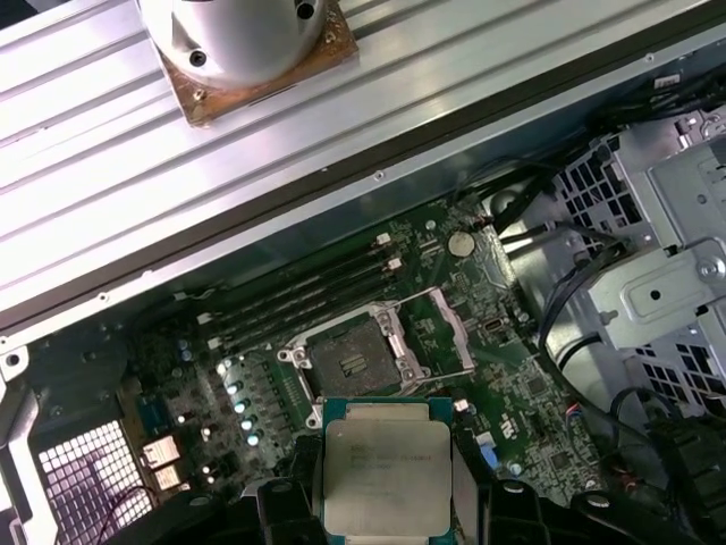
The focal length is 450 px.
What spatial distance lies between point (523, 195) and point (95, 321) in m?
0.319

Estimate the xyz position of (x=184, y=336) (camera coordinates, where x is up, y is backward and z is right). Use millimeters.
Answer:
(-46, -350, -137)

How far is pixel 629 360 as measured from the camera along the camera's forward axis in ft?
1.171

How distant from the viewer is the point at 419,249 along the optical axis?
1.156 feet

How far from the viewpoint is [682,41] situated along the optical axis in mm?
207

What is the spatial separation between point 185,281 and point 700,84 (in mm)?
321

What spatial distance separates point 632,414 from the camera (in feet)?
1.166

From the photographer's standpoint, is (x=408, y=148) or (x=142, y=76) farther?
(x=142, y=76)

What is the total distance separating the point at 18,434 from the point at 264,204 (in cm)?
16.4

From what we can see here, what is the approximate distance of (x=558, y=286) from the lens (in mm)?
294

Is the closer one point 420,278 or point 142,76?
point 420,278

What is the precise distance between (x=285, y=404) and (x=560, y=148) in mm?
290

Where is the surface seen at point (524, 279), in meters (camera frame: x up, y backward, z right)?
(-0.002, -0.363, 0.132)

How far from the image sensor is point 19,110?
1.255ft

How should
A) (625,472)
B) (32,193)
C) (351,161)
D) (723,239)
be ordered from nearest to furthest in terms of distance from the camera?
(351,161) < (723,239) < (625,472) < (32,193)

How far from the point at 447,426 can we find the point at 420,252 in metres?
0.212

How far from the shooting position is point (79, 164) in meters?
0.378

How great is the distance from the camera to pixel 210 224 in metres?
0.204

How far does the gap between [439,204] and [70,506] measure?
1.003 feet

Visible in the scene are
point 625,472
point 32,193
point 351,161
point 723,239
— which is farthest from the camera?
point 32,193

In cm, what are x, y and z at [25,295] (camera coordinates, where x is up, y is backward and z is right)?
(-1.5, -36.9, -27.8)

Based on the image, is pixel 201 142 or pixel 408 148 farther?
pixel 201 142

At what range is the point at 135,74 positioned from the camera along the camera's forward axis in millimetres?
385
